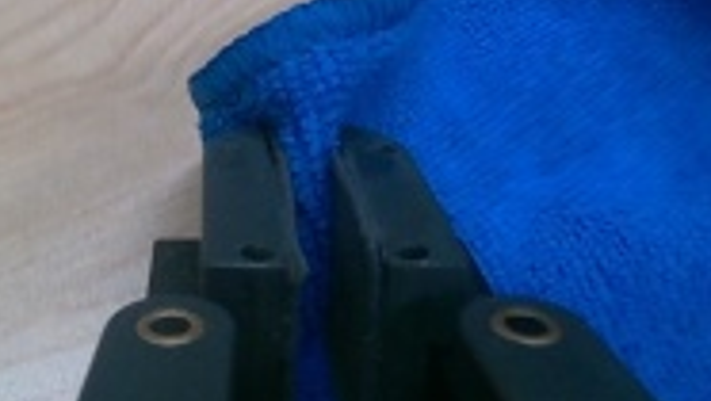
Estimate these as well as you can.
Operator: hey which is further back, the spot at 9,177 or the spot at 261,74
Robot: The spot at 9,177
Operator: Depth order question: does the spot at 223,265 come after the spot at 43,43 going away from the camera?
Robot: No
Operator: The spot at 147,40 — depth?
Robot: 15.1 cm
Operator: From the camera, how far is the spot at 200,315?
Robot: 7.2 cm
